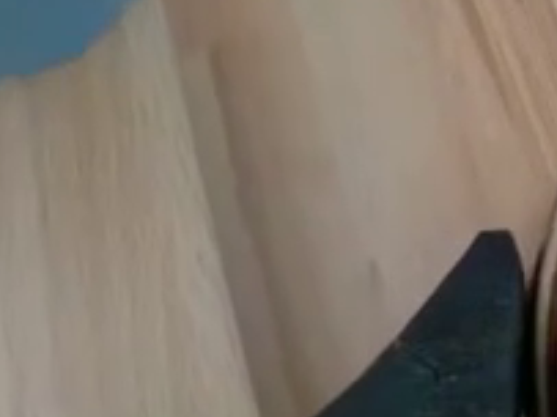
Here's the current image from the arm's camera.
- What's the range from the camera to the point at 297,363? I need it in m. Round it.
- Somewhere near 0.21 meters.
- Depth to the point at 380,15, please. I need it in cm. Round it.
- The depth is 23 centimeters.
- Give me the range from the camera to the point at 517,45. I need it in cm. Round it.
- 23 centimeters, roughly.
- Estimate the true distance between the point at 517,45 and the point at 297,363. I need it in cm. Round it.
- It comes to 10 centimeters.
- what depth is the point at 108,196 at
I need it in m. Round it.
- 0.20 meters from the camera.
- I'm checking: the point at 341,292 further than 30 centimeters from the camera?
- Nope
